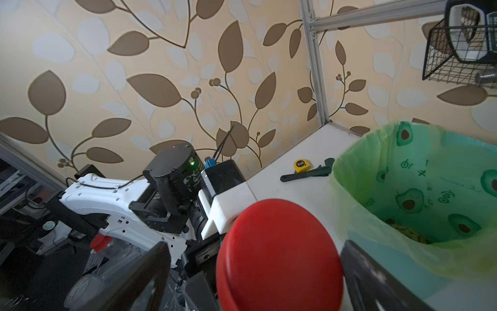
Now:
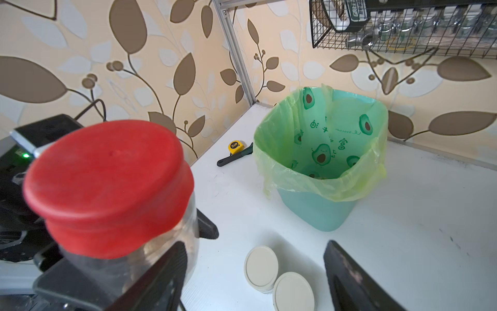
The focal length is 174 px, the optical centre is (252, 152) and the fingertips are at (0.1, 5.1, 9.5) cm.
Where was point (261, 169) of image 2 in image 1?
[336, 205]
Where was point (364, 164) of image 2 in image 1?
[492, 242]
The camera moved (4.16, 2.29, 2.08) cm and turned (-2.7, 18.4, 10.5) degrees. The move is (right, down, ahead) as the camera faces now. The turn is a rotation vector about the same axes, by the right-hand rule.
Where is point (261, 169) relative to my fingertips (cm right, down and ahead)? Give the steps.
In image 1: (336, 205)
Lens distortion: small
Without the rotation = (336, 205) rotated by (2.7, -18.4, -10.5) degrees = (281, 182)
Shift in x = 281 - 261 = 20 px
Pixels from centre = 281 - 252 = 29 px
Depth = (focal length * move right - pixels from centre * move ahead) / shift = (174 * 4.16 - 29 * 2.08) / 20 = (723.84 - 60.32) / 20 = 663.52 / 20 = 33.2 cm
Right of the camera: about 1.6 cm
Down from the camera: about 3.0 cm
Offset = (right, down, depth) - fingertips = (1.6, 3.0, 33.2) - (0.1, 5.1, 9.5) = (1.5, -2.1, 23.7) cm
Between the fingers? no
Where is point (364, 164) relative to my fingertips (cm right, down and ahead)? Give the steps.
In image 1: (492, 242)
Lens distortion: small
Without the rotation = (492, 242) rotated by (2.7, -18.4, -10.5) degrees = (382, 181)
Shift in x = 382 - 364 = 18 px
Pixels from centre = 382 - 252 = 130 px
Depth = (focal length * move right - pixels from centre * move ahead) / shift = (174 * 4.16 - 130 * 2.08) / 18 = (723.84 - 270.4) / 18 = 453.44 / 18 = 25.2 cm
Right of the camera = (x - centre x) * depth / focal length = (364 - 252) * 25.2 / 174 = 16.2 cm
Down from the camera = (y - centre y) * depth / focal length = (164 - 152) * 25.2 / 174 = 1.7 cm
Offset = (right, down, depth) - fingertips = (16.2, 1.7, 25.2) - (0.1, 5.1, 9.5) = (16.1, -3.4, 15.7) cm
Between the fingers? no
